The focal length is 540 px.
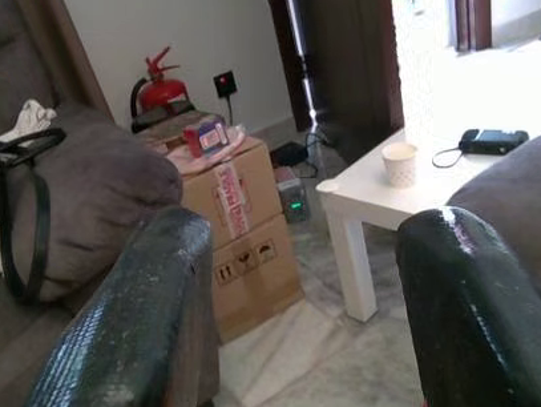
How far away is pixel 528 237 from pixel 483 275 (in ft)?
1.49

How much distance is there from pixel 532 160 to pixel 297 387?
2.277 feet

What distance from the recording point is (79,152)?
34.85 inches

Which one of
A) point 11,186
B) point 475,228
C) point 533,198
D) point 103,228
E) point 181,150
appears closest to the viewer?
point 475,228

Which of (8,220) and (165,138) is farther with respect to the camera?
(165,138)

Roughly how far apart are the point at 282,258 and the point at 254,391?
11.55 inches

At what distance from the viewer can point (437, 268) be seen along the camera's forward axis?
82 millimetres

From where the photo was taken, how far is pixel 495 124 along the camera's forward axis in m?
1.12

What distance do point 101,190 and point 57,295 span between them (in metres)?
0.16

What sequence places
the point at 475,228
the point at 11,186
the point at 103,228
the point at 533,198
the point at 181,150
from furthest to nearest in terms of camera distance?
the point at 181,150
the point at 11,186
the point at 103,228
the point at 533,198
the point at 475,228

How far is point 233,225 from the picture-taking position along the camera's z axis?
3.719 feet

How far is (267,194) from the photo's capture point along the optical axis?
1.16 m

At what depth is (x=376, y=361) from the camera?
108.6cm

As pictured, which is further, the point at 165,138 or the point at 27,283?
the point at 165,138

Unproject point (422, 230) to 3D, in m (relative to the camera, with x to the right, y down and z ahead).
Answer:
(0.026, 0.005, 0.094)

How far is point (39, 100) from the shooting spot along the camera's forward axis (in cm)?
115.2

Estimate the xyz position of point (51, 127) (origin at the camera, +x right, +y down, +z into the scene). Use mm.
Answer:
(-439, -153, 1073)

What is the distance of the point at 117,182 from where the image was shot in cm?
78.8

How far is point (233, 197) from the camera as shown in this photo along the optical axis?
1117mm

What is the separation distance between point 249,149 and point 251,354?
444mm

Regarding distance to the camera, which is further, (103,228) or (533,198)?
(103,228)

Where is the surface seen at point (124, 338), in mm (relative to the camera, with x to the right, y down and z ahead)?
(-16, 15, 61)

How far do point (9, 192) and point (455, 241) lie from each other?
897mm
